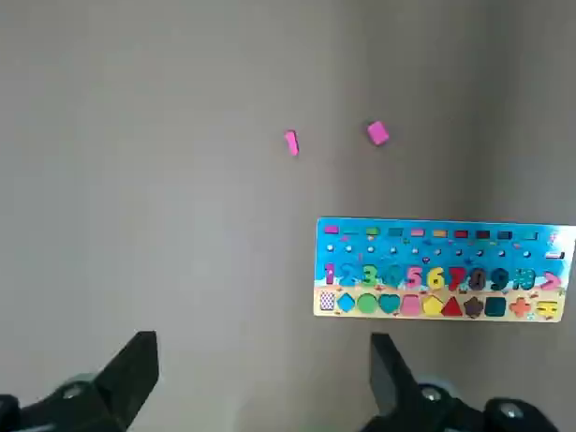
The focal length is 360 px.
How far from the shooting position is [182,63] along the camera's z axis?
1.908ft

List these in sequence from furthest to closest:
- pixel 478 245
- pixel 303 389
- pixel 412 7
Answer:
pixel 303 389
pixel 478 245
pixel 412 7

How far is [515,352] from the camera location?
0.66 meters

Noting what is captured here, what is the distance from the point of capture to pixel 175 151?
23.83 inches

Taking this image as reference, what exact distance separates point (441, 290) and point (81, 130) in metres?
0.68

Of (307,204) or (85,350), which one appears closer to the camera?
(307,204)

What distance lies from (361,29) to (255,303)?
48.8cm

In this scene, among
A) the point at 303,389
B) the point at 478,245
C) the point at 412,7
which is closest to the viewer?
the point at 412,7

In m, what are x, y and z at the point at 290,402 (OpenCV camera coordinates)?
(0.005, 0.354, 0.681)

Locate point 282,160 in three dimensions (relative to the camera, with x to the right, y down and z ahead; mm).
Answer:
(-10, -92, 608)

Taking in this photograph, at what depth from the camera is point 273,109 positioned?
0.59 m

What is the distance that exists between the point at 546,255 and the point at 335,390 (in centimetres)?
44.6

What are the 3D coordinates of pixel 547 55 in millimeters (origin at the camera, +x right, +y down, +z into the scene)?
(409, -253, 575)

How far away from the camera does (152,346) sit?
0.453 ft

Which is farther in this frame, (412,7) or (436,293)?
(436,293)

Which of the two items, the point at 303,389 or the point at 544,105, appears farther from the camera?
the point at 303,389

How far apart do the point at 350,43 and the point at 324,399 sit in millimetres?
629

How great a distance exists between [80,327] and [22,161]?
0.31 meters

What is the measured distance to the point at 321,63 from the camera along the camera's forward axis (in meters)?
0.58

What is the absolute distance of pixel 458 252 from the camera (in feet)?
2.06

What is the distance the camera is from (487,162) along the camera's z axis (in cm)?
60.4

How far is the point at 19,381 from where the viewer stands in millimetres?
678

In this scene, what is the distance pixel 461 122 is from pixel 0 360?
93.1 centimetres
